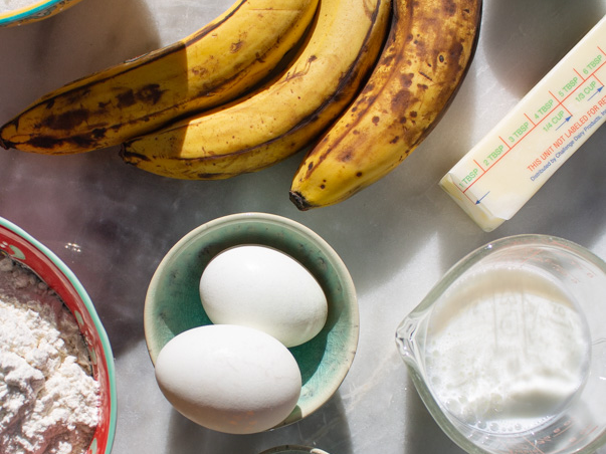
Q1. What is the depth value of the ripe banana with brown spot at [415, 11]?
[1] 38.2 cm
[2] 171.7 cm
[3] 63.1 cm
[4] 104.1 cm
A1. [1] 38.2 cm

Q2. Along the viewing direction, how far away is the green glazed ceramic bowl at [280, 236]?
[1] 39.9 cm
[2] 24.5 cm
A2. [1] 39.9 cm

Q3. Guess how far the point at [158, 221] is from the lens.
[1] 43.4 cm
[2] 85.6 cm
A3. [1] 43.4 cm

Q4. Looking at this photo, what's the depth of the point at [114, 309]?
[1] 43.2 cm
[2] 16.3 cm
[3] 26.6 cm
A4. [1] 43.2 cm

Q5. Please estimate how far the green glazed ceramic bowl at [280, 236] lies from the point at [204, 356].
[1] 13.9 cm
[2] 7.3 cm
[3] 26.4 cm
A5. [2] 7.3 cm

